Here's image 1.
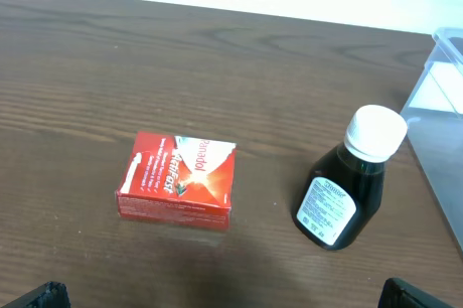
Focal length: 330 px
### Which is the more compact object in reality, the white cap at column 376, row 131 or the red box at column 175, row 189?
white cap

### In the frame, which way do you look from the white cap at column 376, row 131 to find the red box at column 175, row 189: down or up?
down

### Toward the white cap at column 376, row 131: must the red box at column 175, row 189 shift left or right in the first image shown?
right

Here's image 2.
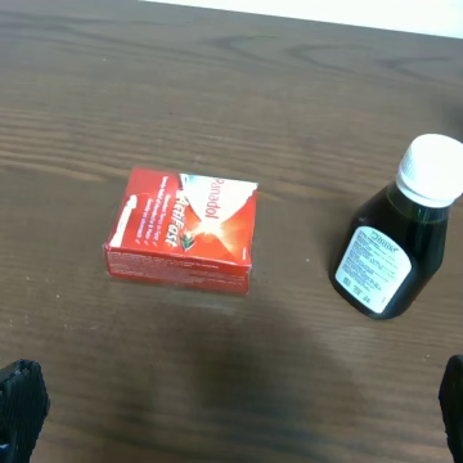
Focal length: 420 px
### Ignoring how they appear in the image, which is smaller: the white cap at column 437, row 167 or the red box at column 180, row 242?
white cap

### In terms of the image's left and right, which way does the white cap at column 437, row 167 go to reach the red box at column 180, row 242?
left

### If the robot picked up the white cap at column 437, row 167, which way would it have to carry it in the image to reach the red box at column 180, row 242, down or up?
down

